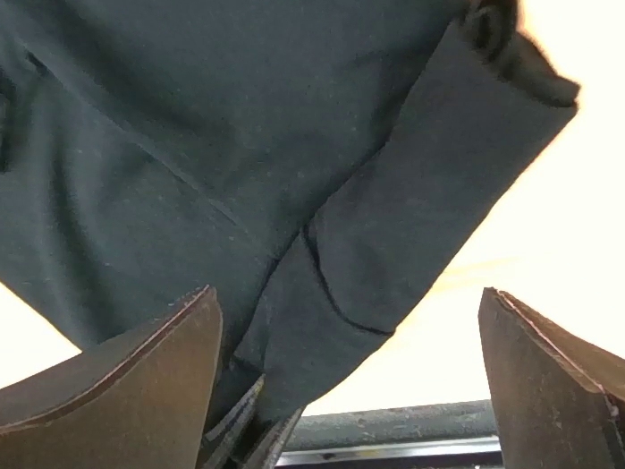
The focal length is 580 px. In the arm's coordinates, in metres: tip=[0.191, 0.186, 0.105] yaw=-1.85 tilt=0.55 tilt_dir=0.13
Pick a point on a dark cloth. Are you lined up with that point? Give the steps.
Dark cloth: pixel (176, 106)
Spot straight below the gripper: (394, 220)
Error right in the picture ≈ -0.088 m
Error up in the picture ≈ 0.038 m
Picture right, in the arm's axes = (cos(yaw), sin(yaw)) = (cos(-1.85), sin(-1.85)) = (-0.276, -0.961)
Picture up, in the arm's axes = (-sin(yaw), cos(yaw)) = (0.961, -0.276)
Move = error right × picture right + error up × picture up = -0.088 × (-0.276, -0.961) + 0.038 × (0.961, -0.276) = (0.061, 0.074) m
New position = tip + move = (0.191, 0.186) + (0.061, 0.074) = (0.252, 0.260) m
Length of the move = √(0.061² + 0.074²) = 0.096 m
Lined up (within 0.02 m)? 0.096 ≥ 0.02, so no
